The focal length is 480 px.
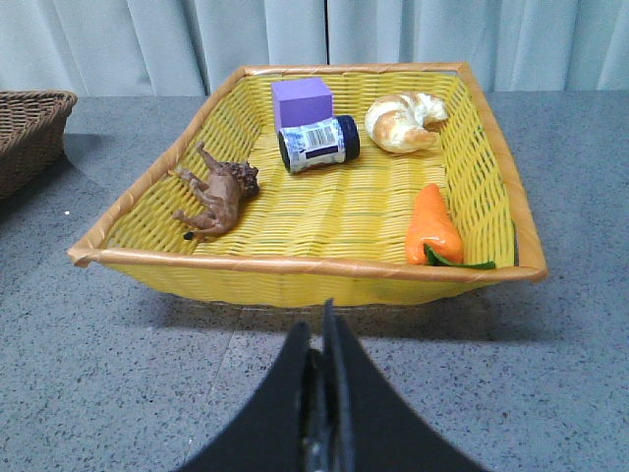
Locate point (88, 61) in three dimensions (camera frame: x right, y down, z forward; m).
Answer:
(-0.347, -0.254, 0.762)

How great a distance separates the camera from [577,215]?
43.5cm

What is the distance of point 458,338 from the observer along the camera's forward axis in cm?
32.6

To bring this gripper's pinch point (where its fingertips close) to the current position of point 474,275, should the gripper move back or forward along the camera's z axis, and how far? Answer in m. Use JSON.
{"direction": "forward", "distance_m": 0.161}

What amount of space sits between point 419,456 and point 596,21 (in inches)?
29.38

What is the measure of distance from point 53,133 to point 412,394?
1.598ft

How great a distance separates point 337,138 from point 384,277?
0.237 m

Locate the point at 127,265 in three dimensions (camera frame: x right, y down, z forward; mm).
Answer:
(-117, 26, 309)

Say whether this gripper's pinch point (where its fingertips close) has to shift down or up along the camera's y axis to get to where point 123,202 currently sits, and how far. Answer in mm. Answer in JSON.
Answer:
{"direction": "up", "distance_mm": 49}

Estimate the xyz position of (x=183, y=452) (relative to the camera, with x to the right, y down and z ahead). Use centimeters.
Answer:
(-7.1, 12.7, 27.2)

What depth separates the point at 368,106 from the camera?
0.582 m

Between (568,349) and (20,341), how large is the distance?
0.375 meters

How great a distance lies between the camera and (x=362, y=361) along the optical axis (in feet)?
0.300

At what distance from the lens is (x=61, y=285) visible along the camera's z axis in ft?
1.309

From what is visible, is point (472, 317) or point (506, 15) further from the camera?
point (506, 15)

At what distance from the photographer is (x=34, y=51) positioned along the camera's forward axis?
0.779 meters

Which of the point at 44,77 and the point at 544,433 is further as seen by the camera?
the point at 44,77

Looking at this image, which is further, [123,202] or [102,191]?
[102,191]

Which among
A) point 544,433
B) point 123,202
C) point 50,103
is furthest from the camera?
point 50,103

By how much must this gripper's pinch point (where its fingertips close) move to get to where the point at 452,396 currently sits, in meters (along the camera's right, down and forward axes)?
(0.081, 0.071, 0.174)

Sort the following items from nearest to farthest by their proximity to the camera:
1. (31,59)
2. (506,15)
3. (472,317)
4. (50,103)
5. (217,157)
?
1. (472,317)
2. (217,157)
3. (50,103)
4. (506,15)
5. (31,59)

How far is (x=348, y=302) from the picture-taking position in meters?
0.333

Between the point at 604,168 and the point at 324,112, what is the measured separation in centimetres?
29.5

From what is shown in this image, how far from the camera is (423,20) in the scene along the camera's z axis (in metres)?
0.658

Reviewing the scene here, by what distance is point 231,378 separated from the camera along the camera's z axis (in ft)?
1.021

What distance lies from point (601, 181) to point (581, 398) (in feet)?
0.908

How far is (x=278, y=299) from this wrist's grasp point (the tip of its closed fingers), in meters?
0.219
